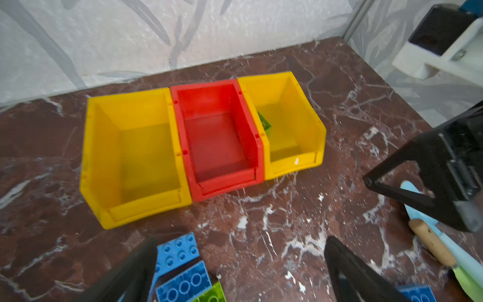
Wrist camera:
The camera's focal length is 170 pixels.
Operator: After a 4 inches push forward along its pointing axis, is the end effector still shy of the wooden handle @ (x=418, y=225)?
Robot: yes
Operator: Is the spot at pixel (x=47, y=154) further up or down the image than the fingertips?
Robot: up
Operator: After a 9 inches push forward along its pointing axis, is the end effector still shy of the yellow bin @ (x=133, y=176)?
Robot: no
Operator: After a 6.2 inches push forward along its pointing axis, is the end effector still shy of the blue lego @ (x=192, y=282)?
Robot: no
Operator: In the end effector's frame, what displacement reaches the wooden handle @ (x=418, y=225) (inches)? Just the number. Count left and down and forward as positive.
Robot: (-12.0, 5.9, 5.5)
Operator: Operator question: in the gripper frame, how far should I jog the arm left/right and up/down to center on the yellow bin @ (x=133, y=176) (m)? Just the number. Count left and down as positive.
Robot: (0.182, 0.081)
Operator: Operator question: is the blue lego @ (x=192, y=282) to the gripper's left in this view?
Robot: yes
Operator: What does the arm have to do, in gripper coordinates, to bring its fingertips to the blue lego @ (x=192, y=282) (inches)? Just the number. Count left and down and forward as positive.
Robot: (2.5, 6.3, 2.6)
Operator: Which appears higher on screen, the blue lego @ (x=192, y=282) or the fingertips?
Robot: the fingertips
